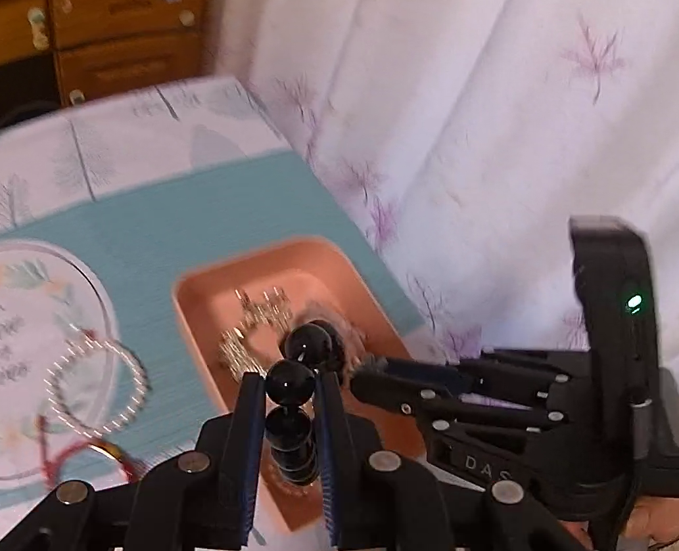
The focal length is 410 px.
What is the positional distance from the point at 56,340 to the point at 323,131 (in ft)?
1.497

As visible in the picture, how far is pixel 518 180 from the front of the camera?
351 mm

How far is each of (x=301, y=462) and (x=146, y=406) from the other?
0.561 feet

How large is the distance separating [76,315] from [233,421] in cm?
24.0

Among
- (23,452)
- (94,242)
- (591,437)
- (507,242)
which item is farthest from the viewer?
(507,242)

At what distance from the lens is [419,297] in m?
0.532

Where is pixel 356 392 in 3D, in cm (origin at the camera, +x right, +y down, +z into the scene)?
(1.0, 6.4, 21.7)

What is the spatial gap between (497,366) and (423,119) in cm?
32.1

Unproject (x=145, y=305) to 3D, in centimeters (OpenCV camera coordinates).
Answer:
(-14.8, 2.3, 28.5)

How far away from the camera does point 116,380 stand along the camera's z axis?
0.247 m

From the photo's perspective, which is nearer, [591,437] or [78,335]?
[591,437]

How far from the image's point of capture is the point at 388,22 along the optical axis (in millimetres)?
402

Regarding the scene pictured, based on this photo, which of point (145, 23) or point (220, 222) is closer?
point (220, 222)

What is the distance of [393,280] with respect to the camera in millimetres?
371

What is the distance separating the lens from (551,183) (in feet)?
1.084

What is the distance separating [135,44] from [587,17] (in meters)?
0.855

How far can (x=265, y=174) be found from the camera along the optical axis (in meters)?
0.398

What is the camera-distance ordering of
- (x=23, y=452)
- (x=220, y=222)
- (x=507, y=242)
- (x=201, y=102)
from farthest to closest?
(x=201, y=102) > (x=507, y=242) > (x=220, y=222) > (x=23, y=452)

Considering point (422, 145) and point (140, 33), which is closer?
point (422, 145)

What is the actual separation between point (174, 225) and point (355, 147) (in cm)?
32.5

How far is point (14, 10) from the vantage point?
0.457 meters

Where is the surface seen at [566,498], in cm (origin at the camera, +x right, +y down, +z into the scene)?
(8.6, 8.1, 11.5)

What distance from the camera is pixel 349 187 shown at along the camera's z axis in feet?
2.103
